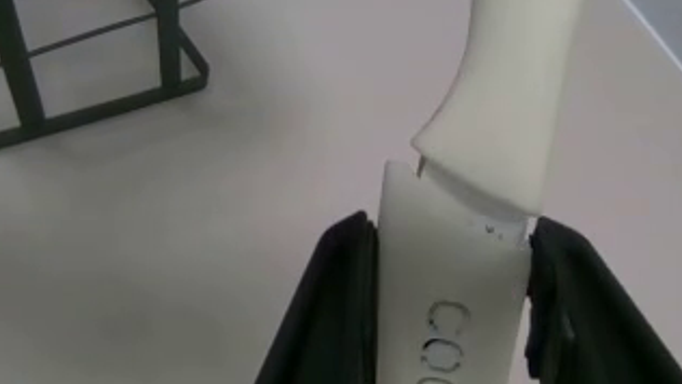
Q1. What's the z-distance of pixel (458, 171) from the camera in centimetres? Return JSON.
A1. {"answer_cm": 10.9}

Q2. What's the z-distance of pixel (119, 313) from the camera in centimetres? Return JSON.
A2. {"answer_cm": 32.5}

Q3. What's the z-distance of pixel (648, 22) from the camera in centimetres? Return JSON.
A3. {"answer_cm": 54.8}

Q4. What's the z-distance of pixel (126, 374) from the camera in centimetres? Return JSON.
A4. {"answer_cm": 30.9}

Q5. What's the z-distance of pixel (257, 100) from the camera in centimetres? Return JSON.
A5. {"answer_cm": 41.1}

Q6. What's the z-distance of pixel (445, 52) from the camera in centimetres? Return JSON.
A6. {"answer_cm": 46.7}

